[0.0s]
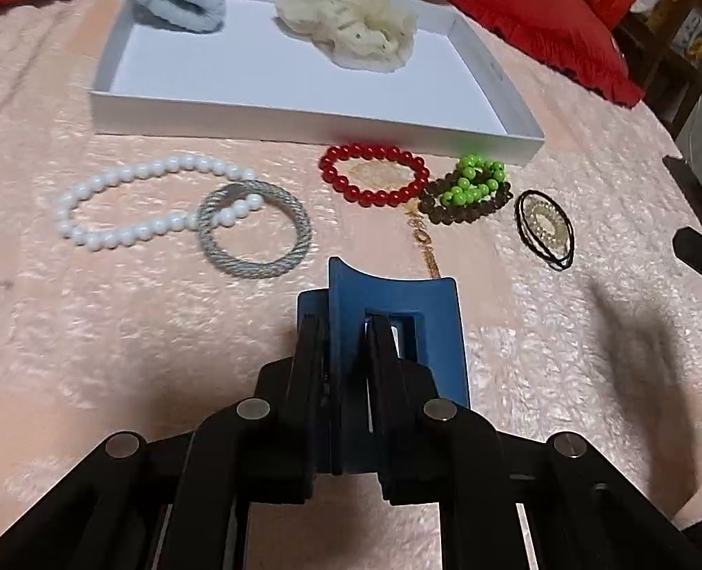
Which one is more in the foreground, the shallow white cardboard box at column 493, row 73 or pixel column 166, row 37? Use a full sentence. Of the shallow white cardboard box at column 493, row 73 and pixel column 166, row 37, the shallower in depth is pixel column 166, row 37.
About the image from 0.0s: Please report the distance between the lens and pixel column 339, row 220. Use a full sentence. From the lens, pixel column 339, row 220 is about 24.0 cm away.
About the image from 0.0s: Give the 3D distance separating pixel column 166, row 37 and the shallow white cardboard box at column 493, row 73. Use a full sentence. The distance from pixel column 166, row 37 to the shallow white cardboard box at column 493, row 73 is 30.0 cm.
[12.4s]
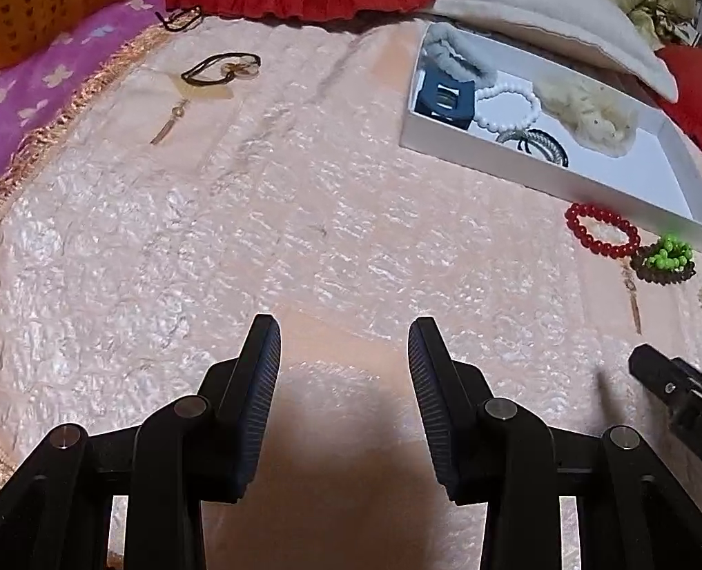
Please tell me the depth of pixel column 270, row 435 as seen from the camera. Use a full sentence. As far as I can tell, pixel column 270, row 435 is 18.7 cm from the camera.
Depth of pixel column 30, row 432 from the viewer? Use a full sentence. Seen from the camera, pixel column 30, row 432 lies at a depth of 15.9 cm.
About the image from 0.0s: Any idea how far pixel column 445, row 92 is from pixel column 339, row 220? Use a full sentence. A string stretched from pixel column 445, row 92 to pixel column 339, row 220 would measure 19.1 cm.
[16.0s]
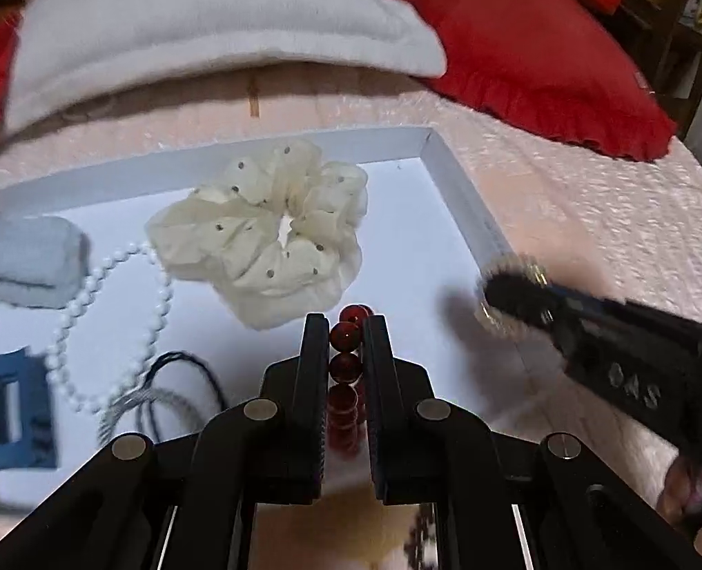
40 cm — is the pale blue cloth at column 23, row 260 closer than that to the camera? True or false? True.
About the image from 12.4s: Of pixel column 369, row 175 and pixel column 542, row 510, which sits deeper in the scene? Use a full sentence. Of the pair pixel column 369, row 175 and pixel column 542, row 510, the one farther out is pixel column 369, row 175.
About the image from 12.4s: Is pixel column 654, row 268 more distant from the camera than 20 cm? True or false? True.
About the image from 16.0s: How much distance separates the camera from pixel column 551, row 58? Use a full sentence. The range from the camera to pixel column 551, row 58 is 35.3 cm.
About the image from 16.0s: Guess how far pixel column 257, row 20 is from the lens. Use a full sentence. Measured from the camera, pixel column 257, row 20 is 26.5 cm away.
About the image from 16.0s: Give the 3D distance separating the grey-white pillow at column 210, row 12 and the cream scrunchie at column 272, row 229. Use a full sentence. The straight-line distance between the grey-white pillow at column 210, row 12 and the cream scrunchie at column 272, row 229 is 18.0 cm.
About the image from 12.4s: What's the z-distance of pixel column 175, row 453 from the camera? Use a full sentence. The camera sees pixel column 175, row 453 at a depth of 6.9 cm.
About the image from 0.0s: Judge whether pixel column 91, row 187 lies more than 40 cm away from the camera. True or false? False.
